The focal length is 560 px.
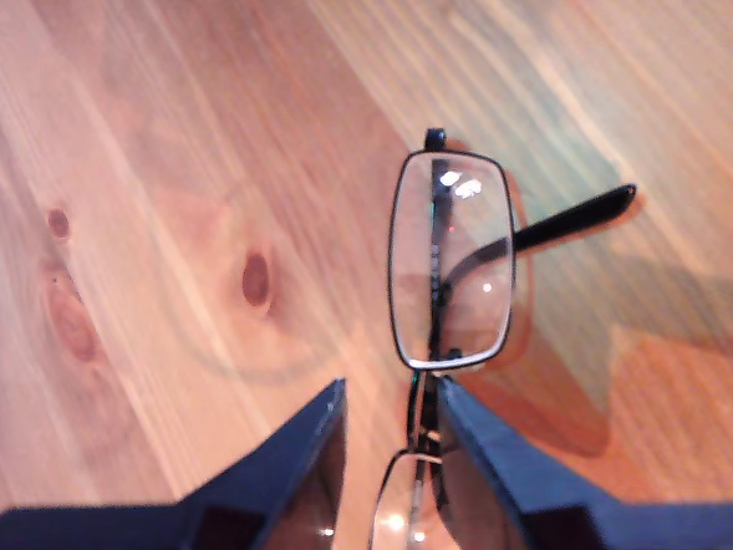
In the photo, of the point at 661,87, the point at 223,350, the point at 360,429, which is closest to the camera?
the point at 661,87

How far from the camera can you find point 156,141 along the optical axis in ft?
0.654

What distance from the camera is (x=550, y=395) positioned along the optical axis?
0.135 m

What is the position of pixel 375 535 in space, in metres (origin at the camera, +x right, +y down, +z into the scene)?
(0.002, 0.074, 0.161)

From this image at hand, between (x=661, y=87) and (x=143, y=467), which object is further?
(x=143, y=467)

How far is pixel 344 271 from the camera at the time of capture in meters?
0.163

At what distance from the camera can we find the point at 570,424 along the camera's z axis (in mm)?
133

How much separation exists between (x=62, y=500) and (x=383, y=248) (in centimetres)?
18.1

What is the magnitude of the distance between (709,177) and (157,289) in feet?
0.560

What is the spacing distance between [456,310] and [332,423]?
48 millimetres

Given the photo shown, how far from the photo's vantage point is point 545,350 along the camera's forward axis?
13.6 centimetres

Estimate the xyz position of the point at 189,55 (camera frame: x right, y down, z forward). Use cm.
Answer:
(-5.9, -7.4, 19.0)

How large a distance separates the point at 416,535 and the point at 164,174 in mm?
142

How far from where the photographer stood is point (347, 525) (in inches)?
6.51

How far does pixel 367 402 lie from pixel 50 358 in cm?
15.0

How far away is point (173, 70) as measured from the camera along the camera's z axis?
0.637 ft

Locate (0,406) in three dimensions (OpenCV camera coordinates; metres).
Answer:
(-0.164, 0.059, 0.255)

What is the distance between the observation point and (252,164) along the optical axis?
7.02 inches

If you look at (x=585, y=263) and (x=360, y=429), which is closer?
(x=585, y=263)

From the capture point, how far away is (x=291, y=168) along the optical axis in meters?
0.171

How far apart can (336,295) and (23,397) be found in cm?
16.8

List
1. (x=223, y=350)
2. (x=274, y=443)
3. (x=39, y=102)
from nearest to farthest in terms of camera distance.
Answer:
1. (x=274, y=443)
2. (x=223, y=350)
3. (x=39, y=102)

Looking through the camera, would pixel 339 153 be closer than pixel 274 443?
No
